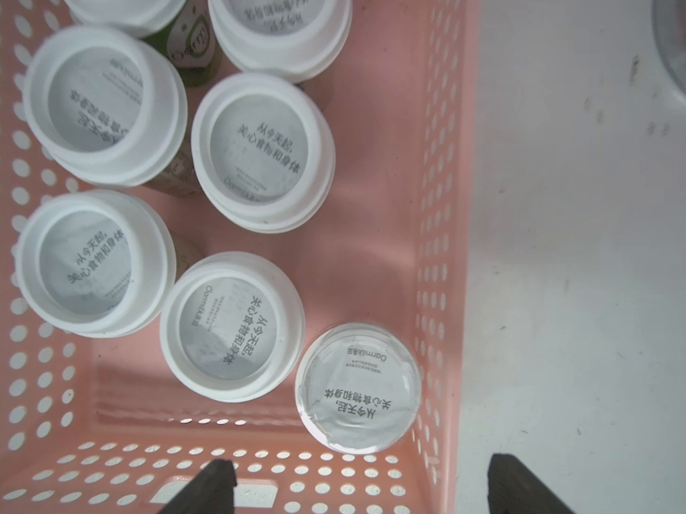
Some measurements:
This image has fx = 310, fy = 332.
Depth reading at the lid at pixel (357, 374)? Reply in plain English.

I'd say 172 millimeters.

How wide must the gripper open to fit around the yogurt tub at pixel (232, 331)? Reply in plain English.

Probably around 72 millimeters.

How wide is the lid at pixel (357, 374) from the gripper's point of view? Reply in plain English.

Approximately 69 millimeters.

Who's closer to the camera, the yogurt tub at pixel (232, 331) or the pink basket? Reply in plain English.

It looks like the yogurt tub is nearer.

